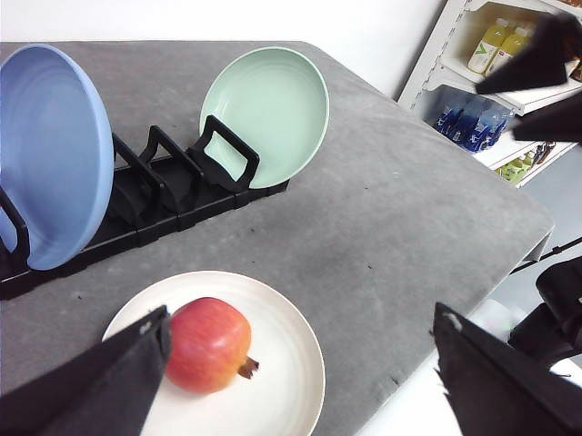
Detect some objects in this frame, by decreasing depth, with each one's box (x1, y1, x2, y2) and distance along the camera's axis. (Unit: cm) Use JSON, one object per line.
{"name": "yellow juice bottle", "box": [467, 18, 508, 74], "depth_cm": 150.6}
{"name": "green plate", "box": [199, 47, 329, 189], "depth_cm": 59.8}
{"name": "black dish rack", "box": [0, 115, 288, 300], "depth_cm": 50.8}
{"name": "blue plate", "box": [0, 45, 114, 270], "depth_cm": 40.2}
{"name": "white plate", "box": [104, 272, 325, 436], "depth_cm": 38.9}
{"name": "red pomegranate", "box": [166, 297, 258, 393], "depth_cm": 34.3}

